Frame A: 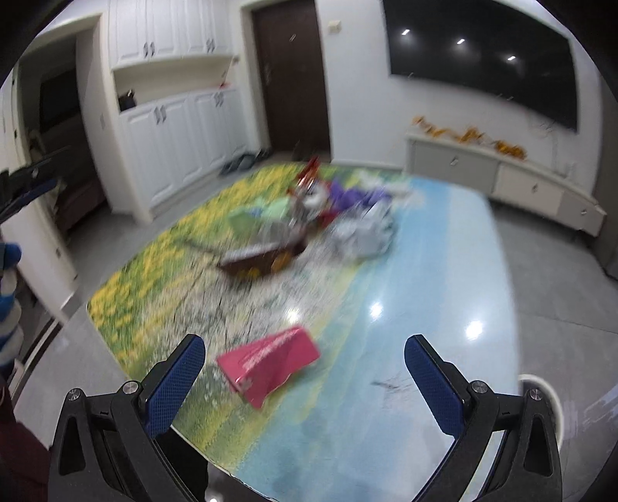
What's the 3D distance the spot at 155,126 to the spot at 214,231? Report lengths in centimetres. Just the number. 169.8
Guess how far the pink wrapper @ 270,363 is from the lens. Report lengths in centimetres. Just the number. 16.1
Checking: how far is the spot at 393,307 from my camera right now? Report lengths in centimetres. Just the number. 22.5
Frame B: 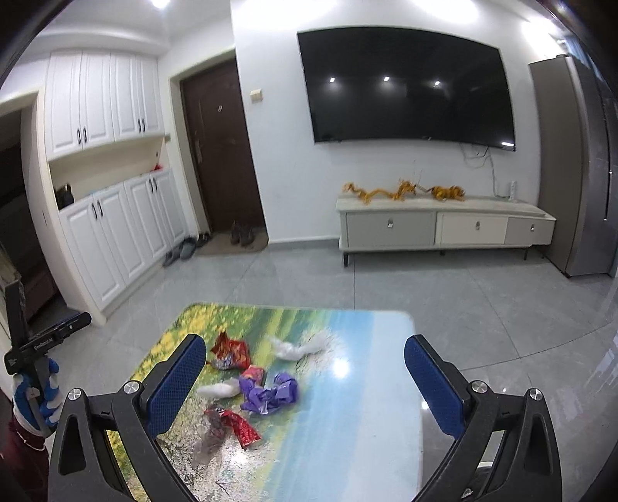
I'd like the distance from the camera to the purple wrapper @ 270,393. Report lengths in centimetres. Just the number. 30.9
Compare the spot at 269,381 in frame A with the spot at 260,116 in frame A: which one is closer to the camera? spot at 269,381 in frame A
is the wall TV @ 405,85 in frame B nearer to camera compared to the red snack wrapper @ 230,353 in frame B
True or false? false
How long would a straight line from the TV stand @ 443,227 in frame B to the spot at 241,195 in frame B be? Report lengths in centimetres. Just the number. 197.5
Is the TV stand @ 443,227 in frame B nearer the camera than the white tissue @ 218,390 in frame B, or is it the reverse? white tissue
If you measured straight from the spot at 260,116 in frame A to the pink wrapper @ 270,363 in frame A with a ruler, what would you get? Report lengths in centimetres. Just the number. 271.2
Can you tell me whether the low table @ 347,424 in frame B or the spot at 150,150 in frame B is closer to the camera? low table @ 347,424 in frame B
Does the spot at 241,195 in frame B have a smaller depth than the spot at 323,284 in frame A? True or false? false
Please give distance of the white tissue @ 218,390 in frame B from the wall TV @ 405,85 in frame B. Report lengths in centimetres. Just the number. 176.5
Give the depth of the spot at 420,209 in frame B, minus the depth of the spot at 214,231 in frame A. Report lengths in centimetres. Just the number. 91.4
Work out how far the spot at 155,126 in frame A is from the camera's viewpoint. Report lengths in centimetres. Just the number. 130.8
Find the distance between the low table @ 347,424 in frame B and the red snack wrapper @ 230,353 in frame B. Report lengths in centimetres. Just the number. 24.2
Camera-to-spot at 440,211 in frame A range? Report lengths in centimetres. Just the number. 36.0
